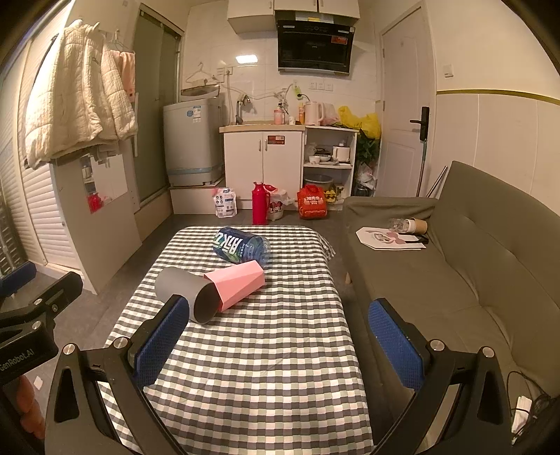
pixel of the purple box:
purple box not found
measured distance point (405, 256) to the red thermos at (260, 203):
114.0 centimeters
